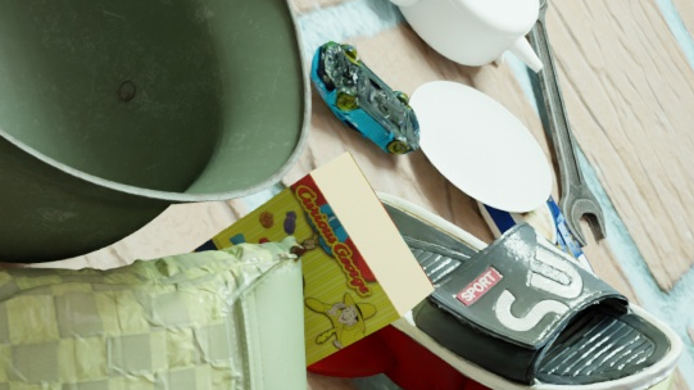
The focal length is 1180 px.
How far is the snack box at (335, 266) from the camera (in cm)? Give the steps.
Edges: (204, 249), (350, 153)
True size ≈ 9.8 cm
Size in the image = sqrt((350 - 204)^2 + (249 - 153)^2) = 175 px
Depth = focal length * true size / size in the image = 1180 * 9.8 / 175 = 66.1 cm
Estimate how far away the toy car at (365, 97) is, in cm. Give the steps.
Edges: (314, 53), (417, 149)
True size ≈ 10.1 cm
Size in the image = sqrt((417 - 314)^2 + (149 - 53)^2) = 141 px
Depth = focal length * true size / size in the image = 1180 * 10.1 / 141 = 84.5 cm
